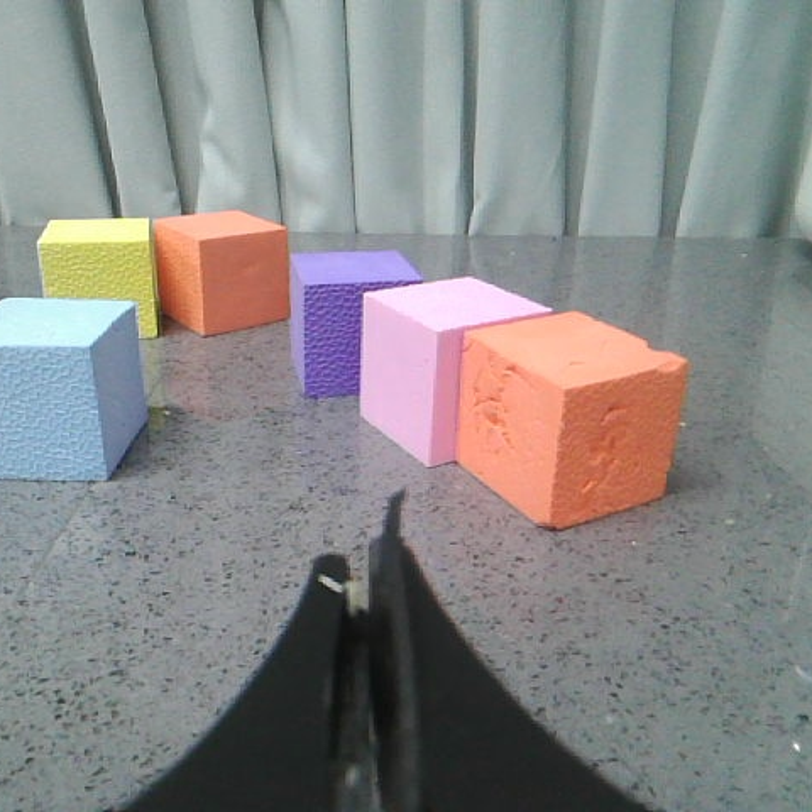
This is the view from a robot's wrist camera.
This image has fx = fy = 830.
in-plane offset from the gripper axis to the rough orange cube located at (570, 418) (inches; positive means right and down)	[+2.9, +1.6]
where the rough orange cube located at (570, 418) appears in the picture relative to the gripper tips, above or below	above
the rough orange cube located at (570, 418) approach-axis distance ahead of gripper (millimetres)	170
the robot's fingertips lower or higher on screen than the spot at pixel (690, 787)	higher
